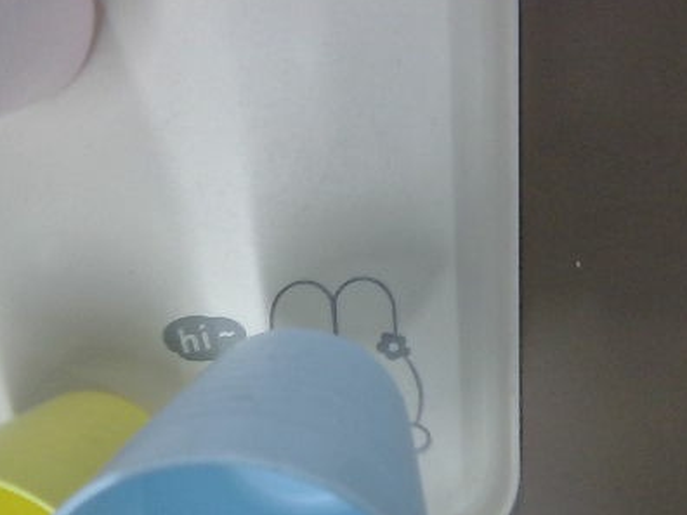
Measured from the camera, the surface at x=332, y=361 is 18.6 cm away.
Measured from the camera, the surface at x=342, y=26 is 24.3 cm away.
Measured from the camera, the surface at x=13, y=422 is 24.1 cm away.
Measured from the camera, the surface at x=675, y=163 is 24.4 cm away.
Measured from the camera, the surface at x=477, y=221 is 25.1 cm away.
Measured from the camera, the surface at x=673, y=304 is 25.4 cm away.
